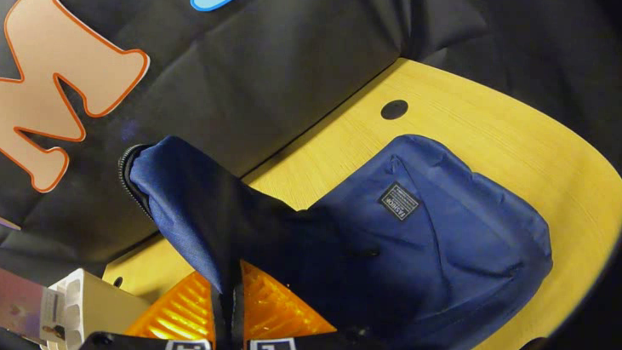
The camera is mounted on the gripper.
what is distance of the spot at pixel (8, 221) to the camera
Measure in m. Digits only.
0.331
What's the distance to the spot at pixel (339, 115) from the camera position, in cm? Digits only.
58.6
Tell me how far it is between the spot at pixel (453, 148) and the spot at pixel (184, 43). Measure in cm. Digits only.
47.9
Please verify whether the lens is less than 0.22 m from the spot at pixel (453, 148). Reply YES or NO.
NO
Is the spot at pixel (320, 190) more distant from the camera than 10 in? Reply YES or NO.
YES
